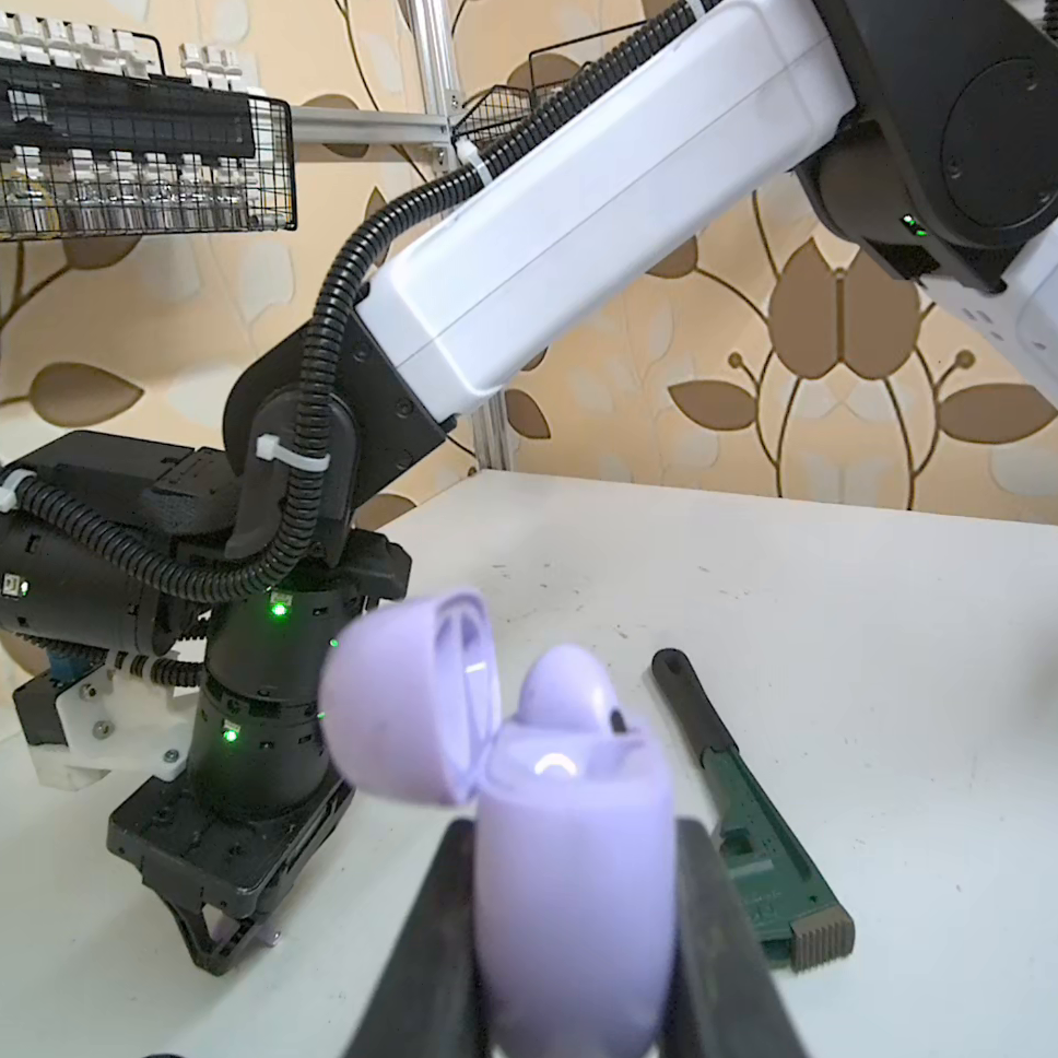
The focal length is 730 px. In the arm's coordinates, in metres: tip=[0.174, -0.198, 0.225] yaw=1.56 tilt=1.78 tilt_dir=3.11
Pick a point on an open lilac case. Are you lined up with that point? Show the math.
Open lilac case: at (574, 880)
Where the gripper would land if lowered straight down: below the image
Error right in the image ~ 0.002 m
Error up in the image ~ -0.025 m (measured in the arm's xy plane; from this camera angle, the point appears above the landing spot)
Image right, in the arm's axes = (cos(yaw), sin(yaw)) = (cos(1.56), sin(1.56)) = (0.011, 1.000)
Image up, in the arm's axes = (-sin(yaw), cos(yaw)) = (-1.000, 0.011)
Move = error right * image right + error up * image up = 0.002 * (0.011, 1.000) + (-0.025) * (-1.000, 0.011) = (0.025, 0.002) m
Target = tip + move = (0.174, -0.198) + (0.025, 0.002) = (0.199, -0.196) m
Distance to move = sqrt(0.025**2 + 0.002**2) = 0.025 m
Lined up (within 0.02 m)? 0.025 >= 0.02, so no
